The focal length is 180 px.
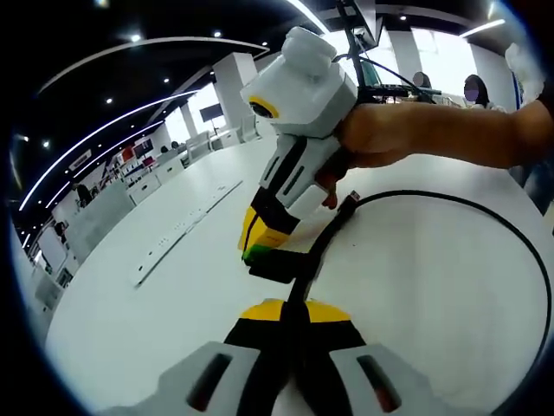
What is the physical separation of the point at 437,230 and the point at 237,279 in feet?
0.695

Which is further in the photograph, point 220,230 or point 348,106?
point 220,230

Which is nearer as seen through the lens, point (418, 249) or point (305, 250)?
point (418, 249)

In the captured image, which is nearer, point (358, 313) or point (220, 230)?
point (358, 313)

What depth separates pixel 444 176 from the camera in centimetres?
21.0

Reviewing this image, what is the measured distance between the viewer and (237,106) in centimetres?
363.1

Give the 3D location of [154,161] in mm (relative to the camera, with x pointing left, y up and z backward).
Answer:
(3624, 1378, -3731)

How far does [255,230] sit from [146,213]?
526 millimetres

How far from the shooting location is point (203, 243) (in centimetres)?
23.7

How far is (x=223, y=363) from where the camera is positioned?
0.046 m

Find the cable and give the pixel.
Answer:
(451, 198)

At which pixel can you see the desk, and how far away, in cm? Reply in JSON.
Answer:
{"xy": [173, 295], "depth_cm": 16.4}

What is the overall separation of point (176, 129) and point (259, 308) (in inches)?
298.15

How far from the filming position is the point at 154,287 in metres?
0.181

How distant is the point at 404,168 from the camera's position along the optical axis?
258 millimetres

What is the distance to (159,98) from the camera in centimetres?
359.3

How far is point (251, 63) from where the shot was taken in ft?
10.870

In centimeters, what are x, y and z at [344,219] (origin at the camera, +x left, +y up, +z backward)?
(-6.0, -0.7, -19.7)

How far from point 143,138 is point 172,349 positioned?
8.025m
